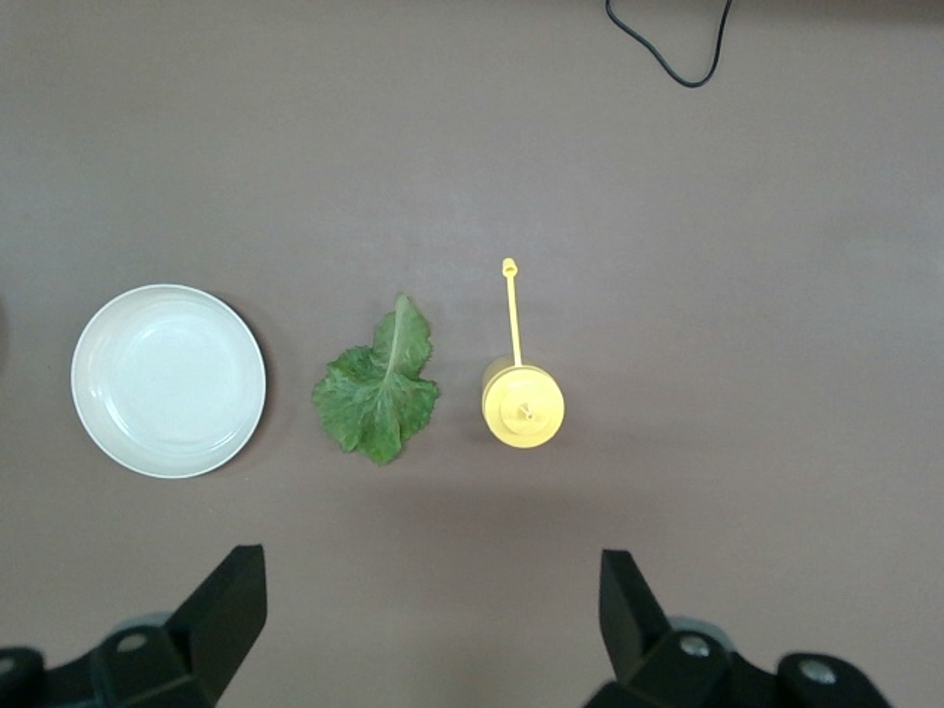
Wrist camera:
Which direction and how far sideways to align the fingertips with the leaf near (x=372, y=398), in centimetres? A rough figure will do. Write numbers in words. left nine centimetres
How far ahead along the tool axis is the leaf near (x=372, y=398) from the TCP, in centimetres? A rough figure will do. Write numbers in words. forty-two centimetres
